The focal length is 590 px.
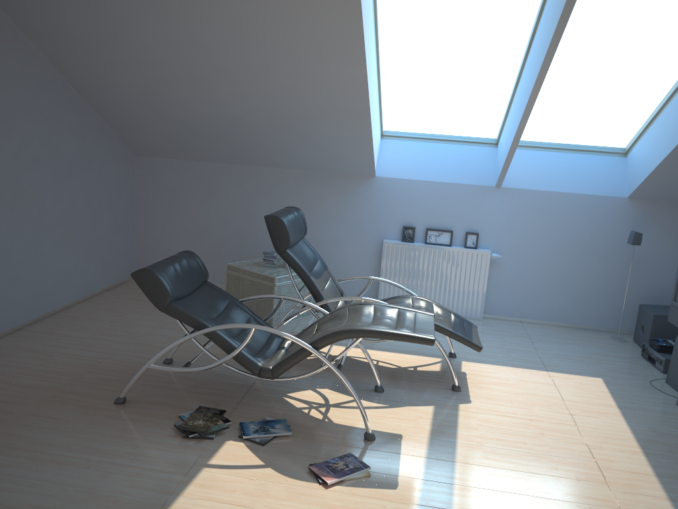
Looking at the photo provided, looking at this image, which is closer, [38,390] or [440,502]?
[440,502]

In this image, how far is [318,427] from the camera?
3.89m

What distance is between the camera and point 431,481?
3.36 m

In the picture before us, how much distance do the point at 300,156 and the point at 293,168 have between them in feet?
1.07

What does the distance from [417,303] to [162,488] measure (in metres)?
2.71

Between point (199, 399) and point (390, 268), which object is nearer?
point (199, 399)

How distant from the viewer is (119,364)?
4.66 metres

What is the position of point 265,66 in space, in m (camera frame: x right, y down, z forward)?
(-0.62, -1.56, 4.90)

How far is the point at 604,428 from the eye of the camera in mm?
4188

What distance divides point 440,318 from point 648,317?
251cm

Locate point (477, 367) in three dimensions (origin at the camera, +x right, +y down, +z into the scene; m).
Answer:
(1.22, 1.00, 5.18)

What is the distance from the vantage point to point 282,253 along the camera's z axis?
470 cm

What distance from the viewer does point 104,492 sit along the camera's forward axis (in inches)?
119

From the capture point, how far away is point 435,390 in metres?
4.62

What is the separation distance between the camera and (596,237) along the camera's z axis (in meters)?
6.42

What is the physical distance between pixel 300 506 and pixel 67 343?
294 cm

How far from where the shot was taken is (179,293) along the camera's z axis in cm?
402

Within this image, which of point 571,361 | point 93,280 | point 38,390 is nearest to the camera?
point 38,390

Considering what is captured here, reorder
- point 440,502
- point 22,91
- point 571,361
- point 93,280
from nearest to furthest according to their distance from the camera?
point 440,502
point 22,91
point 571,361
point 93,280

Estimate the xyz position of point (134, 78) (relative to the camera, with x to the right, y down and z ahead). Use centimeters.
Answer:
(-187, -160, 536)

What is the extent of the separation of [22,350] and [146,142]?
2778 millimetres

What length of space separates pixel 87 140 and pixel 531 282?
16.4 ft

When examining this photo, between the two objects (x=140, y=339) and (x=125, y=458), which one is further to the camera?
(x=140, y=339)
